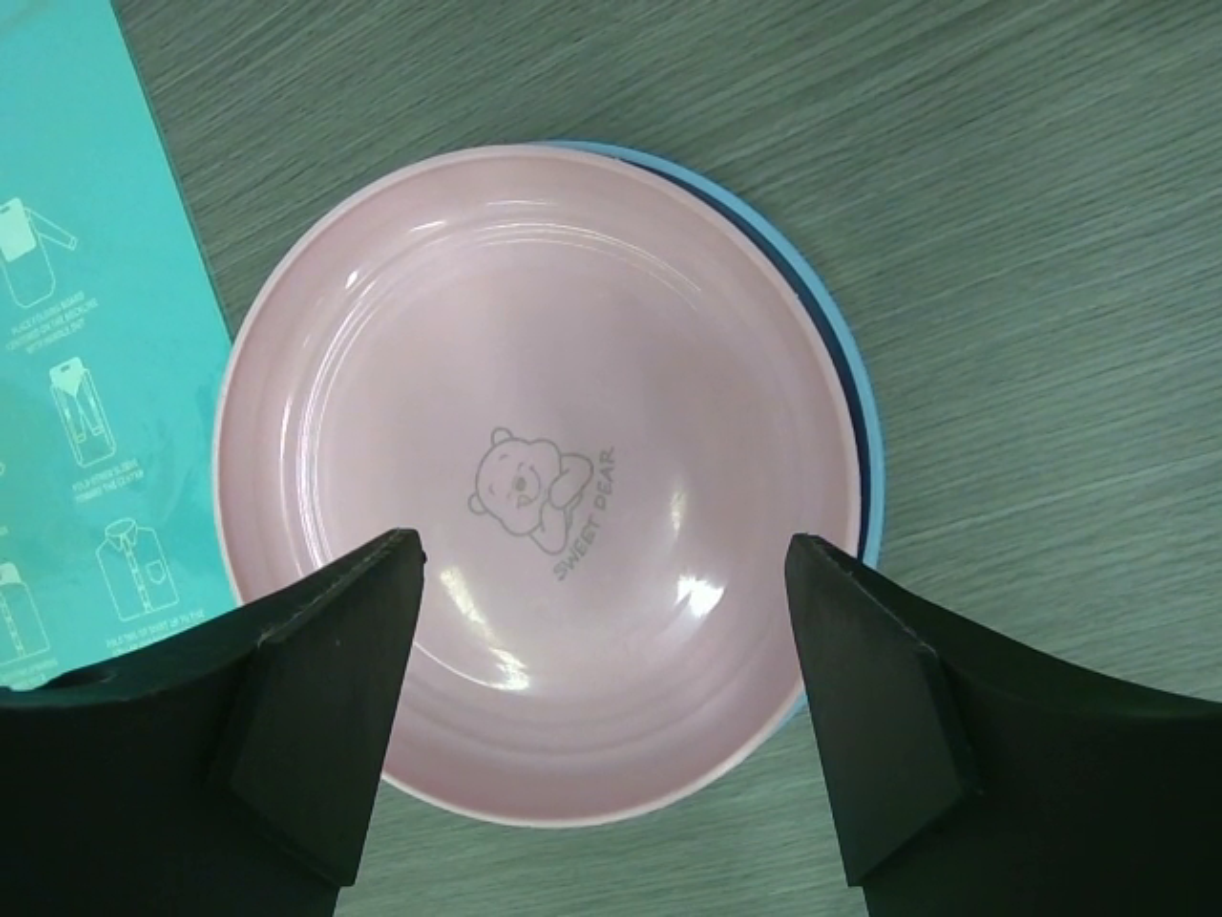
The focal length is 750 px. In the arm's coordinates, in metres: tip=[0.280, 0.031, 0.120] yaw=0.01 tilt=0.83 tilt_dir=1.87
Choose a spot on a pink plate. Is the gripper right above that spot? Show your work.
Pink plate: pixel (524, 358)
Where the gripper would land: (680, 497)
Offset right in the image ≈ -0.048 m
Offset up in the image ≈ 0.040 m
Image right, in the arm's axes = (cos(yaw), sin(yaw)) = (cos(0.01), sin(0.01)) = (1.000, 0.010)
Image up, in the arm's axes = (-sin(yaw), cos(yaw)) = (-0.010, 1.000)
Move = offset right · image right + offset up · image up = -0.048 · (1.000, 0.010) + 0.040 · (-0.010, 1.000) = (-0.048, 0.040) m
Target = tip + move = (0.280, 0.031) + (-0.048, 0.040) = (0.232, 0.071) m
Distance to move = √((-0.048)² + 0.040²) = 0.062 m
Lined up (within 0.02 m)? 0.062 ≥ 0.02, so no
